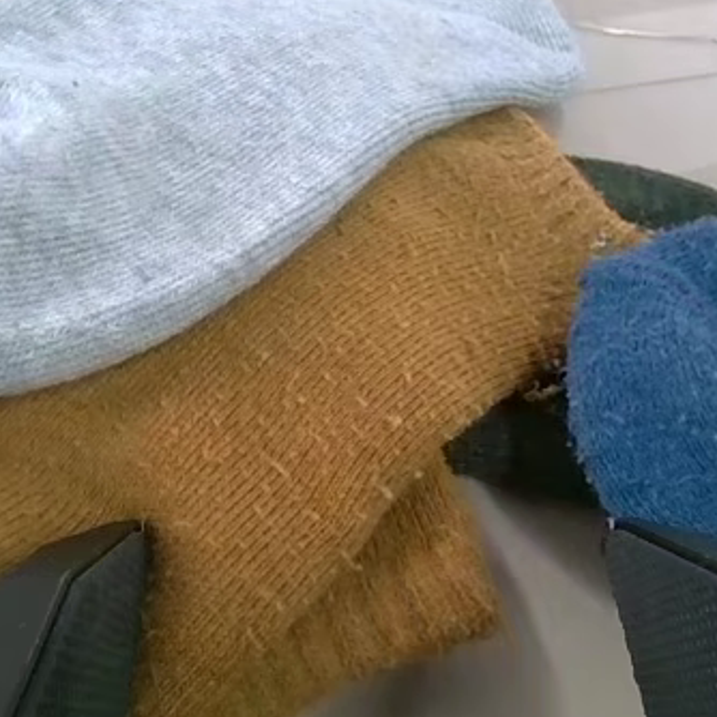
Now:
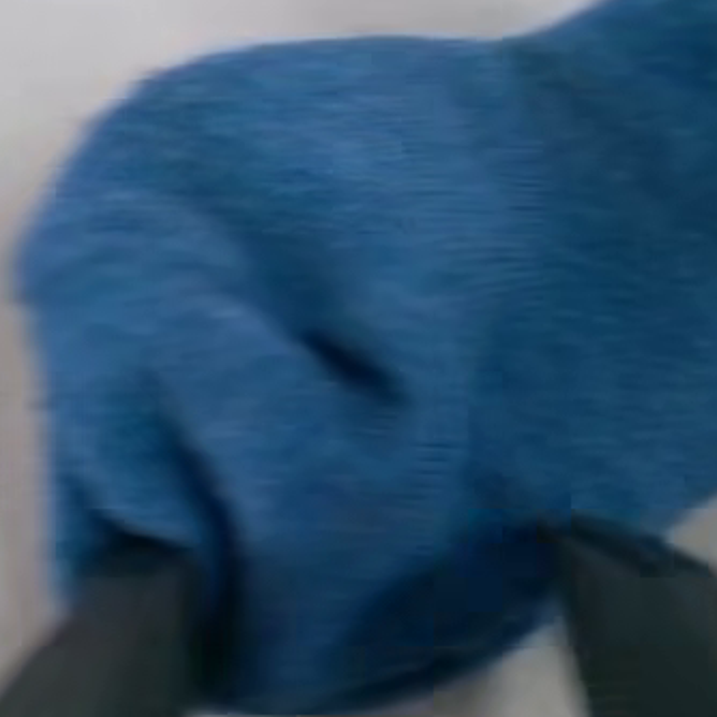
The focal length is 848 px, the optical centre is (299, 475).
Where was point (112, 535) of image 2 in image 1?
moved
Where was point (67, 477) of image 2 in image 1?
moved
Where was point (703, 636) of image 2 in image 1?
on the gripper
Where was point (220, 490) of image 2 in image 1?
moved
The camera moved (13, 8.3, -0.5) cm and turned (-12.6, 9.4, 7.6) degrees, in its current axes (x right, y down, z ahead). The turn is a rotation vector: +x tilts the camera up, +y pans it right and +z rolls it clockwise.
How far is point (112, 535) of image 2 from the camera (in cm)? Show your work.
In image 1: it moved, so can't triangulate
Depth by eye: about 9.4 cm
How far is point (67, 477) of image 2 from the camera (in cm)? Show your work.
In image 1: it moved, so can't triangulate
Depth by eye: about 9.7 cm
